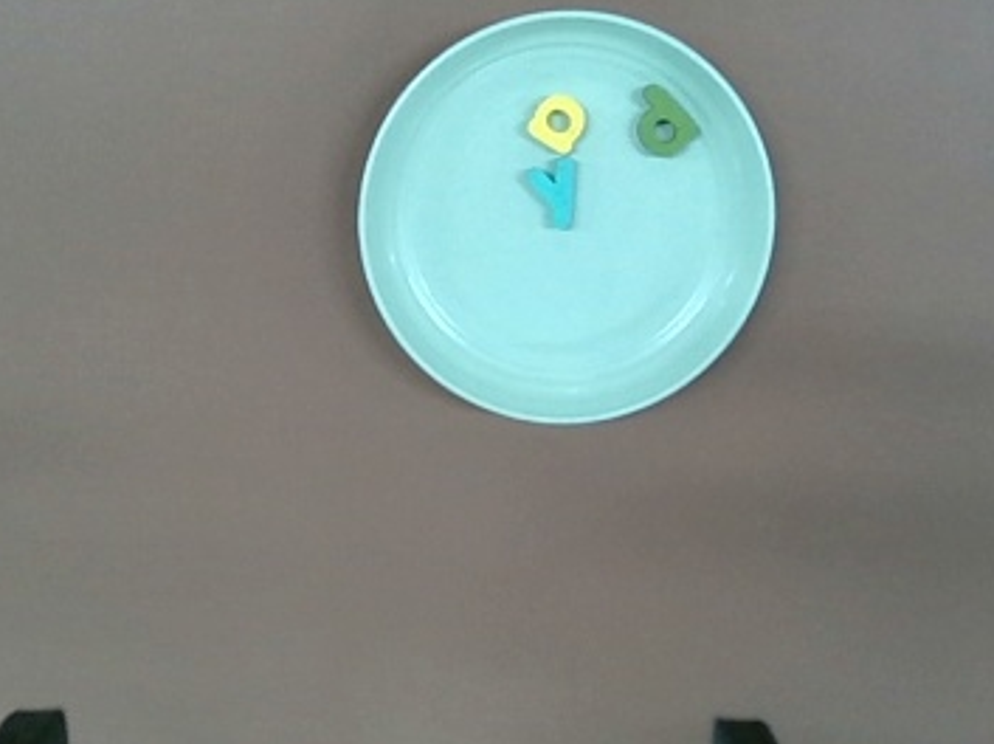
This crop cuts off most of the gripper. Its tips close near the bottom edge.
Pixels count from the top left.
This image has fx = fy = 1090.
To be aimed dead at the green plate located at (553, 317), I should move in my camera view up.
The green plate lies to the gripper's right.
The picture puts the green plate at a depth of 555 millimeters.
